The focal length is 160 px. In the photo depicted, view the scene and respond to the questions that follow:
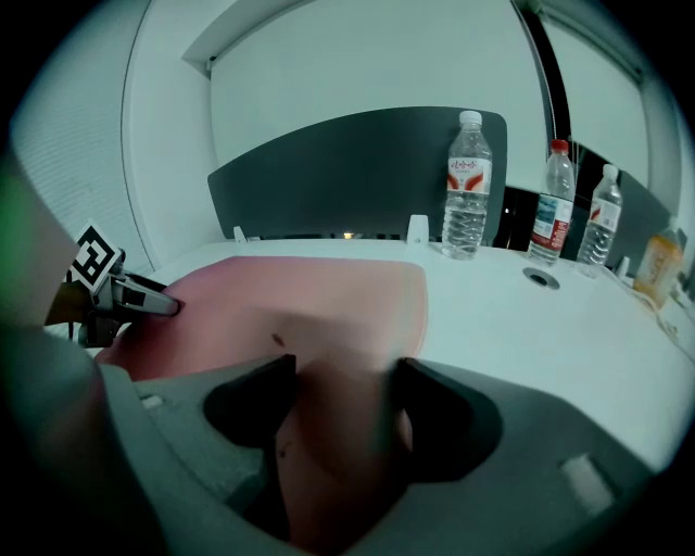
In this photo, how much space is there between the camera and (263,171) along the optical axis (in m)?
0.337

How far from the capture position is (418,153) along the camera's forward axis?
22.9cm

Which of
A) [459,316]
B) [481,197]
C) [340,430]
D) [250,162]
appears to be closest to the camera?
[340,430]

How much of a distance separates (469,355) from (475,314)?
0.054 m

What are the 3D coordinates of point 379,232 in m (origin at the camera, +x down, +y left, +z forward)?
(-0.095, -0.067, 0.337)

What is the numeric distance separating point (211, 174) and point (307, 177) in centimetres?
38.8

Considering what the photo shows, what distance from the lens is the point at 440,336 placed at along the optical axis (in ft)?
0.419

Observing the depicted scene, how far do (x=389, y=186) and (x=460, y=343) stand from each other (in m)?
0.278

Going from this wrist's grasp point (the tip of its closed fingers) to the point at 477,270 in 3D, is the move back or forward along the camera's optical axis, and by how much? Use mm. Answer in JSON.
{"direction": "forward", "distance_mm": 102}

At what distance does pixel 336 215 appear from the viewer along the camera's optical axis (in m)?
0.346

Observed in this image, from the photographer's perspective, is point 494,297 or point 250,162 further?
point 250,162

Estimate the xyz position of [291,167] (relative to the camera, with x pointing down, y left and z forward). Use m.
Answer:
(-0.245, 0.125, 0.314)

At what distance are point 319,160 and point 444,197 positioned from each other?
0.827 feet

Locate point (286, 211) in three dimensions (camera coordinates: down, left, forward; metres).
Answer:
(-0.168, 0.155, 0.381)

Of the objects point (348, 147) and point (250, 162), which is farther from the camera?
point (250, 162)

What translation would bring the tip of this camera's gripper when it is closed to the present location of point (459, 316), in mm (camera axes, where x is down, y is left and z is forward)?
(-14, -119, 37)

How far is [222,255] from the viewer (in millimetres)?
373

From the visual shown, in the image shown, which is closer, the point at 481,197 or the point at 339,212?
the point at 481,197

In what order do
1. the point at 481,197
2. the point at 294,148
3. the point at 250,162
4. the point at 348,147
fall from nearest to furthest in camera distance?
the point at 481,197
the point at 348,147
the point at 294,148
the point at 250,162

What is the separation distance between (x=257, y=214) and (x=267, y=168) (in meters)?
0.134

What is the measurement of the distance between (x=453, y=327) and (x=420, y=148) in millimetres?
283

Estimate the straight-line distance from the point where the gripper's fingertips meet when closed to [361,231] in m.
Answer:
0.289

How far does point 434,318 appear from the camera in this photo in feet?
0.476

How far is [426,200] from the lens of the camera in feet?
0.881

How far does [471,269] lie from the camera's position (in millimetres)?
214

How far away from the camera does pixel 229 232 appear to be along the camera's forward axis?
1.639 ft

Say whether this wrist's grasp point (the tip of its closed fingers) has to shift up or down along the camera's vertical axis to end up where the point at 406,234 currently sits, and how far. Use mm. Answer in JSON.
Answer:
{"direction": "up", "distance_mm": 142}
